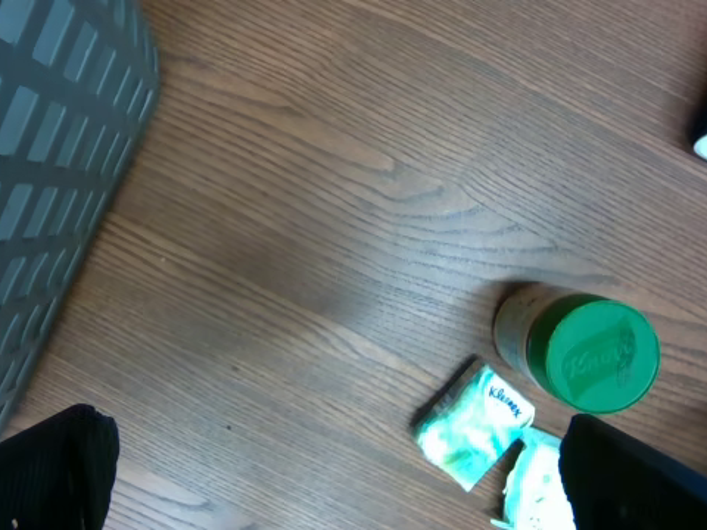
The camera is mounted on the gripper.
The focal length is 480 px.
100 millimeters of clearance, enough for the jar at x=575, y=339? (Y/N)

Y

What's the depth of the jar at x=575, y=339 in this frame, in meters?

0.263

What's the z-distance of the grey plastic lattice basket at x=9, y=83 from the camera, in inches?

6.3

